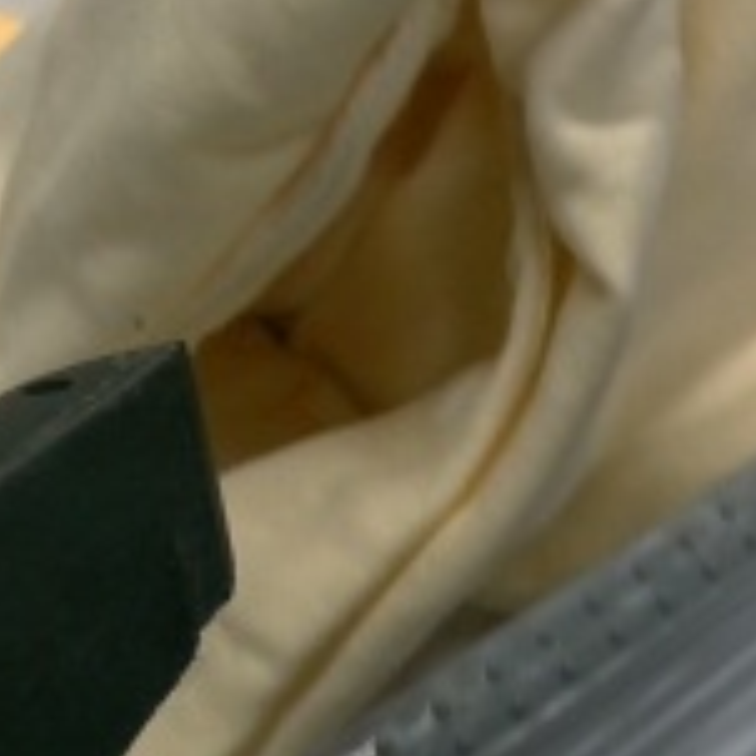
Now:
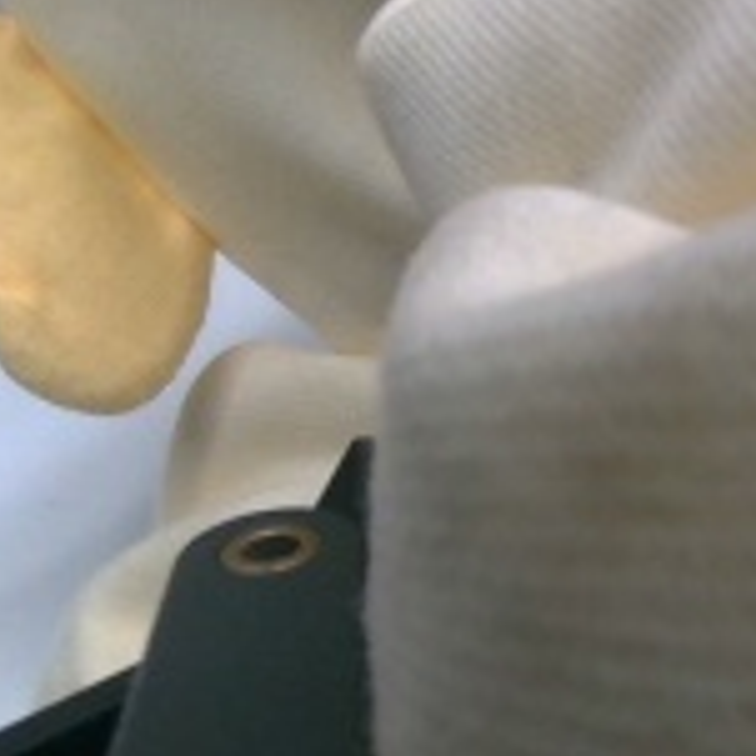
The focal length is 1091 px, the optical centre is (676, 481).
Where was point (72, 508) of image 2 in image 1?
out of view
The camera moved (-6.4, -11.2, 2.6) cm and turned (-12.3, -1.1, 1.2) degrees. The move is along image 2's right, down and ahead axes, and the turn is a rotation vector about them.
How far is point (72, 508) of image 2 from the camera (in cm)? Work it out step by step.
Match in image 1: out of view, so can't triangulate
Depth ≈ 18.2 cm
